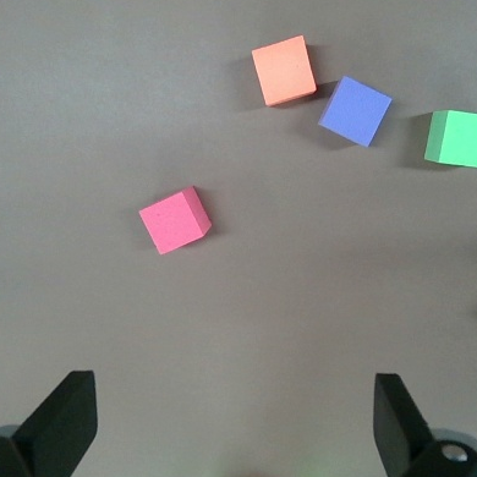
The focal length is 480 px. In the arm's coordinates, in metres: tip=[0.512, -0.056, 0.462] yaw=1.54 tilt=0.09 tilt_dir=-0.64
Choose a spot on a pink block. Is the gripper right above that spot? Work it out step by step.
Pink block: pixel (177, 221)
Where the gripper would land: (275, 211)
Error right in the image ≈ -0.116 m
Error up in the image ≈ -0.004 m
Image right, in the arm's axes = (cos(yaw), sin(yaw)) = (cos(1.54), sin(1.54)) = (0.031, 1.000)
Image up, in the arm's axes = (-sin(yaw), cos(yaw)) = (-1.000, 0.031)
Move = error right × image right + error up × image up = -0.116 × (0.031, 1.000) + (-0.004) × (-1.000, 0.031) = (0.000, -0.116) m
New position = tip + move = (0.512, -0.056) + (0.000, -0.116) = (0.512, -0.172) m
Length of the move = √(0.000² + (-0.116)²) = 0.116 m
Lined up (within 0.02 m)? 0.116 ≥ 0.02, so no
